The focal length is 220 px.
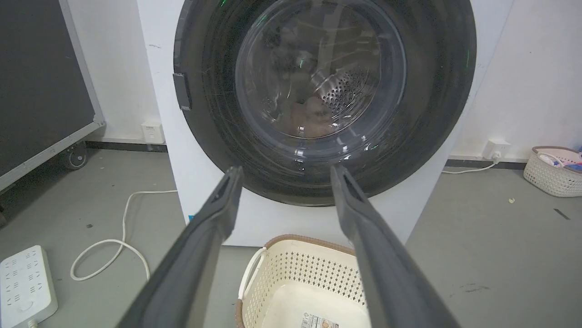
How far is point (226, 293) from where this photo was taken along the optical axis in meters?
0.55

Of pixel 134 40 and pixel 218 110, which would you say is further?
pixel 134 40

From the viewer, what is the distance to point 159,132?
1.03m

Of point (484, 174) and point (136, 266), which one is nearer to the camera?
point (136, 266)

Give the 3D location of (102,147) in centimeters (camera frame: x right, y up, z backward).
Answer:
(-96.6, 5.7, -112.1)

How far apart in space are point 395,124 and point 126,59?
3.504 ft

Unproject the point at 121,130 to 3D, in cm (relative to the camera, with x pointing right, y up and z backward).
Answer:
(-82.7, 14.0, -107.3)

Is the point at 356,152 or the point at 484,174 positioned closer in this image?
the point at 356,152

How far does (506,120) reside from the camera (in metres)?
1.01

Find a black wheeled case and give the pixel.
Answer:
[40, 82]

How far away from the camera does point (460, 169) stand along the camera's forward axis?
1091 mm

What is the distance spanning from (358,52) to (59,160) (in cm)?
127.8

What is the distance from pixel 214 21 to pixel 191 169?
0.30 meters

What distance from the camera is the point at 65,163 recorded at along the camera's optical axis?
0.94 metres

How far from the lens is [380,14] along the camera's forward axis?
344 millimetres

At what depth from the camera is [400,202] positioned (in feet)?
1.78

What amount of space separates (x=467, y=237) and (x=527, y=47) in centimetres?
81.8

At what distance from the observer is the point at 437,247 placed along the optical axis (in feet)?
2.30
